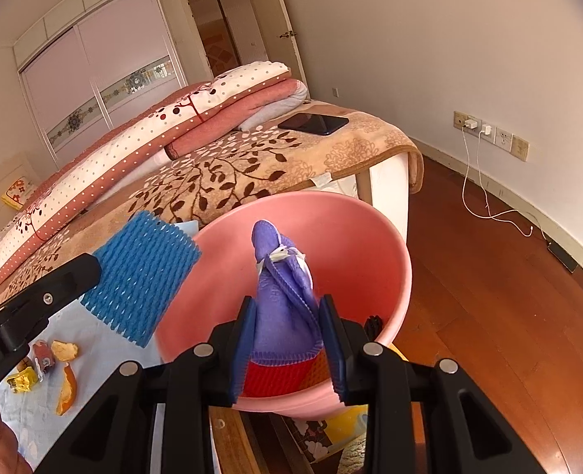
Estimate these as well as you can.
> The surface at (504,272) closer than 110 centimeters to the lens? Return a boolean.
true
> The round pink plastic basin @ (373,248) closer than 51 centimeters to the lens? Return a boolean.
true
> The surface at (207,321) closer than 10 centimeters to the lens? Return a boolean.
false
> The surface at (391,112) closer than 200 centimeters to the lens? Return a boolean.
true
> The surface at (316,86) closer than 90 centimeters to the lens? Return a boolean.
false
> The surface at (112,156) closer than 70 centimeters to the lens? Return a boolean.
true
